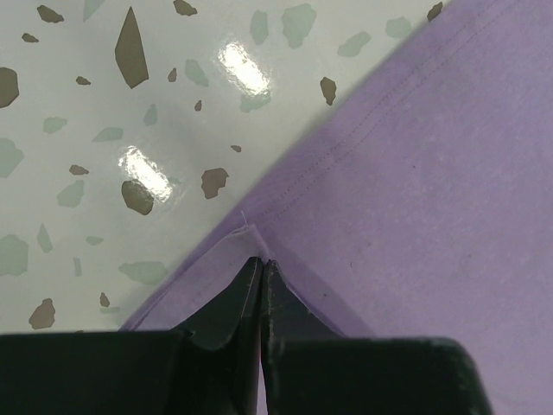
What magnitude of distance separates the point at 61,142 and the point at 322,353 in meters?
0.175

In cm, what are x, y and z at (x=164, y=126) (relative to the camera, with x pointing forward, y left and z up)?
(16.2, 5.7, 4.0)

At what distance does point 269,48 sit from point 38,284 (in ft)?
0.559

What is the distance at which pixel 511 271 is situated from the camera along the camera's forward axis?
0.194 meters

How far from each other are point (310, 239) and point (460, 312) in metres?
0.103

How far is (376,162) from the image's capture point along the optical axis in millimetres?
173

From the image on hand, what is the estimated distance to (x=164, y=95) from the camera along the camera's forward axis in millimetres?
158

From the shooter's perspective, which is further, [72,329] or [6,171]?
[72,329]

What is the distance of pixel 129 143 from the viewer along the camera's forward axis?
0.163 meters

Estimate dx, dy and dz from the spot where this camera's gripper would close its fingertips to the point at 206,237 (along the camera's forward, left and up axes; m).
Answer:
(0.029, 0.032, 0.010)

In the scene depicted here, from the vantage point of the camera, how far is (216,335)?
0.230 feet

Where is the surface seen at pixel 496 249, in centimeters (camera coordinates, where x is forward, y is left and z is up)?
(18.9, -12.2, -2.2)

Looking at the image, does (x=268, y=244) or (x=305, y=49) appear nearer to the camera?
(x=305, y=49)

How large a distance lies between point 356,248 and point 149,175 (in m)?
0.114

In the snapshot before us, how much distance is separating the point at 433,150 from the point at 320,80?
68 mm

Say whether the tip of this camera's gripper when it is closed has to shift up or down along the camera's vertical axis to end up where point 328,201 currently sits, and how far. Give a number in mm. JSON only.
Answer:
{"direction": "up", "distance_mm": 29}

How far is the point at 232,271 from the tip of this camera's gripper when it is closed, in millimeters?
38

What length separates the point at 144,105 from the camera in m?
0.159

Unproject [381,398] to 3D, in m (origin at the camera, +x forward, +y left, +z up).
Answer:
(0.030, -0.009, -0.017)

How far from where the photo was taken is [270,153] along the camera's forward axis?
16.8 cm

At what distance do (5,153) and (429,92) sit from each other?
0.208 meters

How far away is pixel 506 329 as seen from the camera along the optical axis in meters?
0.203

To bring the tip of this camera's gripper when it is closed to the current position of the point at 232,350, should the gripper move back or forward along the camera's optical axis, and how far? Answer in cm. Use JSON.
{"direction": "back", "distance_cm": 9.6}

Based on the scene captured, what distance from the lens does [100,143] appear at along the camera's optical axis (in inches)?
6.37
